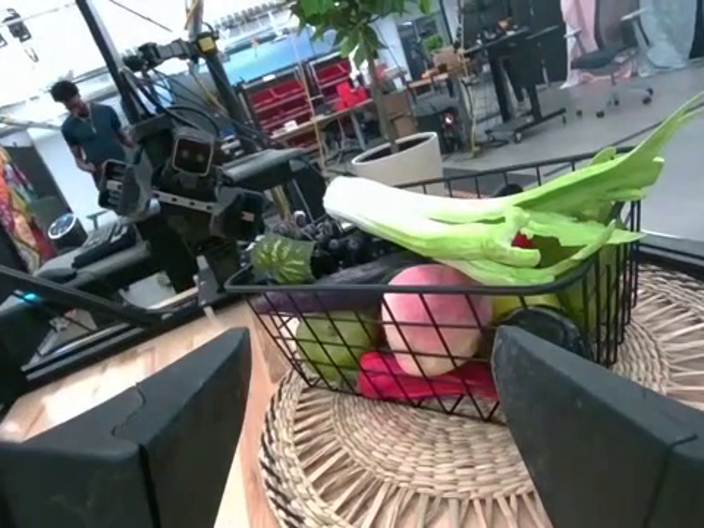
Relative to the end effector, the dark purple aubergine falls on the left.
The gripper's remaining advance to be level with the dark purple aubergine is 23.4 cm.
